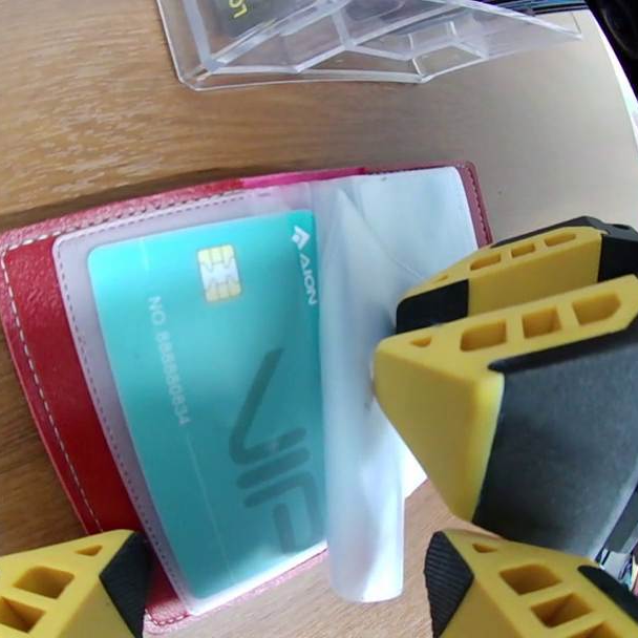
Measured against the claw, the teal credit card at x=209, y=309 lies left.
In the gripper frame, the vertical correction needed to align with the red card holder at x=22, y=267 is 6.2 centimetres up.
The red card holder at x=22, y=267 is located 8.4 centimetres from the end effector's fingertips.
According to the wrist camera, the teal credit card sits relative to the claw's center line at 4.6 centimetres up.
